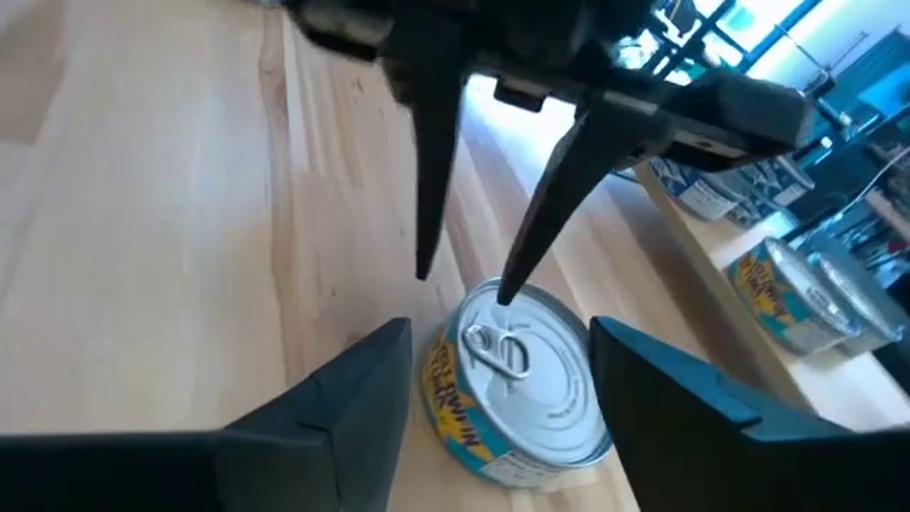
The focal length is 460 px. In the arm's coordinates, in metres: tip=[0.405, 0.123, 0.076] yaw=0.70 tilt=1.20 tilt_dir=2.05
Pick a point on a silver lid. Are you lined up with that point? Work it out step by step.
Silver lid: pixel (522, 339)
Spot straight below the gripper: (371, 461)
Error right in the image ~ 0.046 m
Error up in the image ~ 0.048 m
Image right, in the arm's axes = (cos(yaw), sin(yaw)) = (cos(0.70), sin(0.70)) = (0.765, 0.644)
Image up, in the arm's axes = (-sin(yaw), cos(yaw)) = (-0.644, 0.765)
Move = error right * image right + error up * image up = 0.046 * (0.765, 0.644) + 0.048 * (-0.644, 0.765) = (0.004, 0.066) m
Target = tip + move = (0.405, 0.123) + (0.004, 0.066) = (0.409, 0.189) m
Distance to move = sqrt(0.004**2 + 0.066**2) = 0.066 m
Lined up (within 0.02 m)? 0.066 >= 0.02, so no
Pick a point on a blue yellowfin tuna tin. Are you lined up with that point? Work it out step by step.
Blue yellowfin tuna tin: pixel (788, 297)
Spot straight below the gripper: (371, 461)
Error right in the image ~ 0.246 m
Error up in the image ~ 0.132 m
Image right, in the arm's axes = (cos(yaw), sin(yaw)) = (cos(0.70), sin(0.70)) = (0.765, 0.644)
Image up, in the arm's axes = (-sin(yaw), cos(yaw)) = (-0.644, 0.765)
Move = error right * image right + error up * image up = 0.246 * (0.765, 0.644) + 0.132 * (-0.644, 0.765) = (0.103, 0.259) m
Target = tip + move = (0.405, 0.123) + (0.103, 0.259) = (0.508, 0.382) m
Distance to move = sqrt(0.103**2 + 0.259**2) = 0.279 m
Lined up (within 0.02 m)? 0.279 >= 0.02, so no
